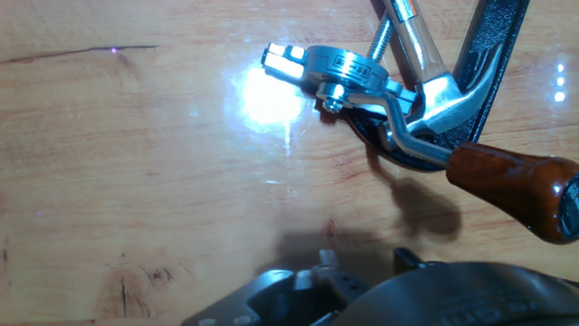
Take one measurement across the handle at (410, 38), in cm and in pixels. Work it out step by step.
Real size ≈ 2.6 cm
Opposite edges: (401, 42), (428, 31)
Size in the image = √((428 − 401)² + (42 − 31)²) = 29 px
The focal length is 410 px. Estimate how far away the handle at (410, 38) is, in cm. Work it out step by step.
Distance from the camera = focal length × real size ÷ size in the image = 410 × 2.6 ÷ 29 = 36.8 cm
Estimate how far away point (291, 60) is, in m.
0.381
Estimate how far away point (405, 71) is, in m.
0.423
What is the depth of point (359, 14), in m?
0.420
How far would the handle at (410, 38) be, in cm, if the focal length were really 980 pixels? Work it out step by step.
Distance from the camera = focal length × real size ÷ size in the image = 980 × 2.6 ÷ 29 = 87.9 cm
